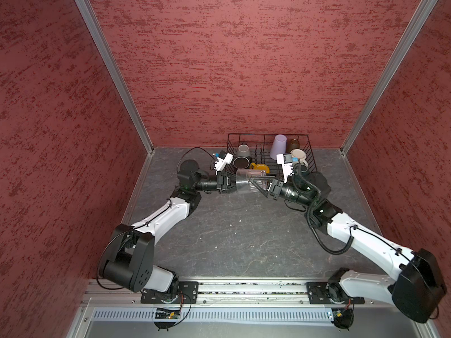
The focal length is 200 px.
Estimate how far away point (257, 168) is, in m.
0.983
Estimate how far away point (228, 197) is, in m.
1.023
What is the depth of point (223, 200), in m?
1.011
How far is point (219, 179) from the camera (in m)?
0.662
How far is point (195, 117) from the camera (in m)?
1.099
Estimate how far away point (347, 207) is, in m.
0.993
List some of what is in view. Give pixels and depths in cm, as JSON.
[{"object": "brown gold textured cup", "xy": [294, 143], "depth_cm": 112.9}]
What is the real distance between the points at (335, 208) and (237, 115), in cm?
69.9
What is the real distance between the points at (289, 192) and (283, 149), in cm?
52.8
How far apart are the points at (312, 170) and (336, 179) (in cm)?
18.3
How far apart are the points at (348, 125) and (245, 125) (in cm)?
58.4
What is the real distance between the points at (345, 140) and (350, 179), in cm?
25.8
